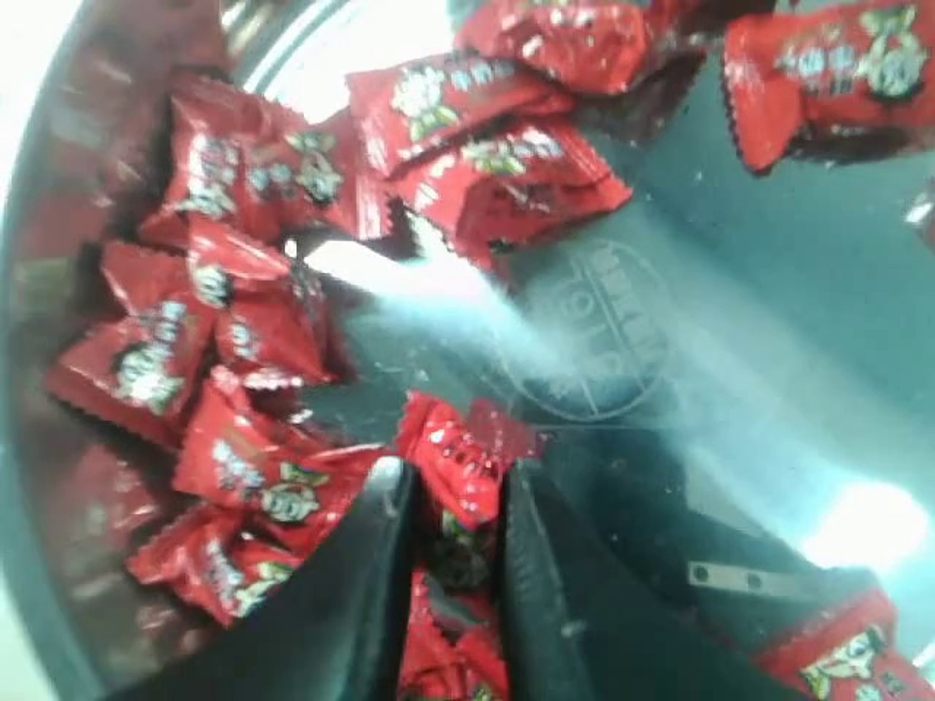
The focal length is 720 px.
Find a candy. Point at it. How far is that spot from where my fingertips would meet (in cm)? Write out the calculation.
Where the fingertips would meet: pixel (461, 511), depth: about 12.0 cm
Candy: pixel (411, 108), depth: about 14.7 cm
Ahead = object depth - fingertip depth = 14.7 - 12.0 = 2.7 cm
Right of the fingertips: about -1.0 cm
Down from the fingertips: about -7.5 cm
Total distance = sqrt(ahead^2 + right^2 + down^2) = sqrt(2.7^2 + (-1.0)^2 + (-7.5)^2) = 8.0 cm
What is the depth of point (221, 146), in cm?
15.5
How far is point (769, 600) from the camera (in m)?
0.14
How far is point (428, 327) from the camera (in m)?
0.16
